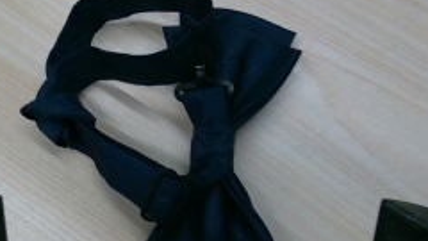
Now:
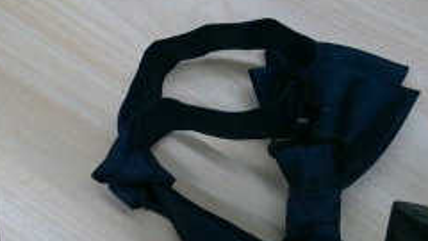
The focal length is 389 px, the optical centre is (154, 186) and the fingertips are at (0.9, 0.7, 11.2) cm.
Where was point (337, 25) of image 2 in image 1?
out of view
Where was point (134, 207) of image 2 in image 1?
[60, 145]
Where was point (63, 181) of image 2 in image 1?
out of view
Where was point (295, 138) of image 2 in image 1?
[196, 83]
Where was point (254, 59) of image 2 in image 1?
[171, 22]
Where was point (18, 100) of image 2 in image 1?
out of view
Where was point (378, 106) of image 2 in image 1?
[269, 62]
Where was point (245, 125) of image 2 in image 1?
[154, 70]
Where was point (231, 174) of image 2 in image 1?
[148, 120]
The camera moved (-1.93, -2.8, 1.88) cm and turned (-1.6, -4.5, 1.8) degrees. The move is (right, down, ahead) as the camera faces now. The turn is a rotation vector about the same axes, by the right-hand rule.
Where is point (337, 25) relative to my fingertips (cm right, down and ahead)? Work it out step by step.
In image 1: out of view, so can't triangulate
Estimated depth ≈ 14.0 cm
Right of the camera = (x - centre x) × depth / focal length = (337 - 154) × 14.0 / 389 = 6.6 cm
Down from the camera = (y - centre y) × depth / focal length = (25 - 186) × 14.0 / 389 = -5.8 cm
Offset = (right, down, depth) - fingertips = (6.6, -5.8, 14.0) - (0.9, 0.7, 11.2) = (5.7, -6.5, 2.8) cm
Between the fingers? no
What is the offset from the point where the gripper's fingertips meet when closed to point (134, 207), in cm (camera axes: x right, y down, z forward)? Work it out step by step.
In image 1: (60, 145)
Lens distortion: small
With the camera's turn undone = (60, 145) rotated by (1.6, 4.5, -1.8) degrees = (90, 137)
Disparity in y = 137 - 207 = -70 px
Pixels from centre = 137 - 186 = -49 px
Depth = (focal length × move down - pixels from centre × move ahead) / disparity = (389 × (-2.8) - (-49) × 1.88) / (-70) = (-1089.2 - (-92.12)) / (-70) = -997.08 / (-70) = 14.2 cm
Right of the camera = (x - centre x) × depth / focal length = (134 - 154) × 14.2 / 389 = -0.7 cm
Down from the camera = (y - centre y) × depth / focal length = (207 - 186) × 14.2 / 389 = 0.8 cm
Offset = (right, down, depth) - fingertips = (-0.7, 0.8, 14.2) - (0.9, 0.7, 11.2) = (-1.6, 0.1, 3.0) cm
Between the fingers? no
